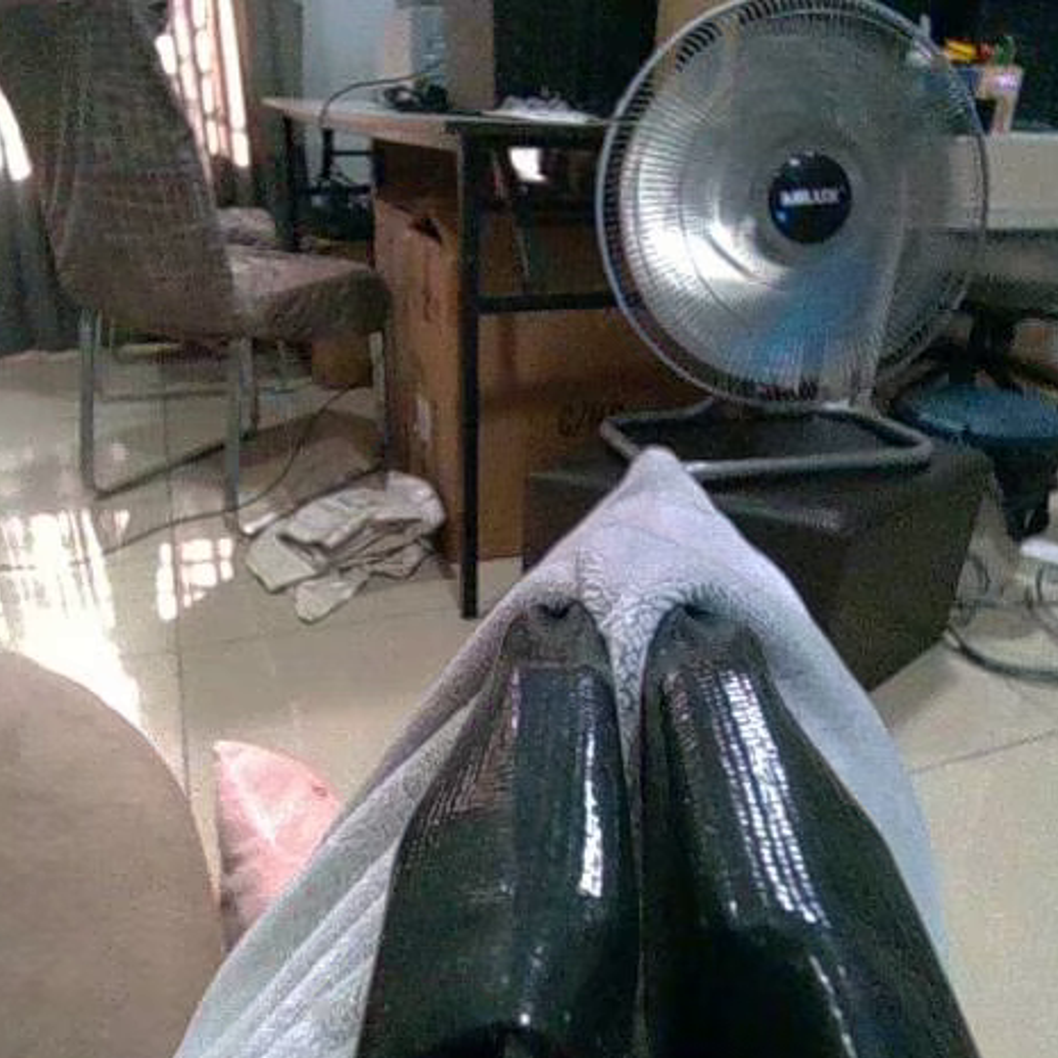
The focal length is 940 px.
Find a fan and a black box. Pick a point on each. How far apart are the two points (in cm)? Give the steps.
Fan: at (790, 187), depth ≈ 96.8 cm
Black box: at (872, 547), depth ≈ 102.0 cm
Gap in the image plane ≈ 38.8 cm
Depth gap = 102.0 − 96.8 = 5.2 cm
Distance = √(gap in the image plane² + depth gap²) = √(38.8² + 5.2²) = 39.1 cm
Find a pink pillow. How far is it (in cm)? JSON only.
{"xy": [274, 806], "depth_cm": 55.4}
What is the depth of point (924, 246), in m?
1.043
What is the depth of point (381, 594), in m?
1.374
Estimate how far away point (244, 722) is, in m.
1.111
